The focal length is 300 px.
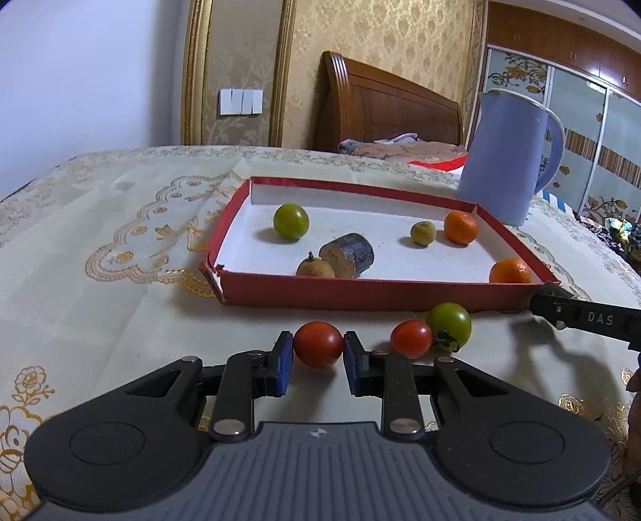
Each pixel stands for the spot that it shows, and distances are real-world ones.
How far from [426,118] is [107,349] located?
2.14 meters

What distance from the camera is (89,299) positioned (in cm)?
18.5

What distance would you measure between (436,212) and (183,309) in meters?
0.34

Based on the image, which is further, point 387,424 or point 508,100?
point 508,100

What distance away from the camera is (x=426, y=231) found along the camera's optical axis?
308 millimetres

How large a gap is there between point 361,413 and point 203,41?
1004 millimetres

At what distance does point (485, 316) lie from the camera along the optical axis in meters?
0.23

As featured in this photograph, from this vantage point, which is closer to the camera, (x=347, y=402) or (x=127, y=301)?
(x=347, y=402)

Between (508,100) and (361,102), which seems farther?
(361,102)

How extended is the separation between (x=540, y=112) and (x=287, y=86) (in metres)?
0.93

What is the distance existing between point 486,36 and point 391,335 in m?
4.07

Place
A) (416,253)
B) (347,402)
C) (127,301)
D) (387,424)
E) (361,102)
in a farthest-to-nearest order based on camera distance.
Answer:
(361,102), (416,253), (127,301), (347,402), (387,424)

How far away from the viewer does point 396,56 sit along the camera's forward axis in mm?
1430

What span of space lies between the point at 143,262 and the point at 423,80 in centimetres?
221.6

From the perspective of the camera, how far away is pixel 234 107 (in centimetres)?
89.2

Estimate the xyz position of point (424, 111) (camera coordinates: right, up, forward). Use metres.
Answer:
(0.715, 1.043, 1.734)

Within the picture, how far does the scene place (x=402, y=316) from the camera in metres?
0.22

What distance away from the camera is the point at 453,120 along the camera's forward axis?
7.117ft

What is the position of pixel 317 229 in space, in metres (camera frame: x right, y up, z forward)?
(-0.001, 0.039, 0.322)

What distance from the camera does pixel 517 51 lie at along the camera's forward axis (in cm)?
223.3

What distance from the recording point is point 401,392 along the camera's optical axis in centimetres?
7.5

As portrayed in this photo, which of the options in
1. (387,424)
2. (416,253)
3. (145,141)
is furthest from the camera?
(145,141)

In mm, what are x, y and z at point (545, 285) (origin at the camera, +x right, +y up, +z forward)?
(211, -17, 220)
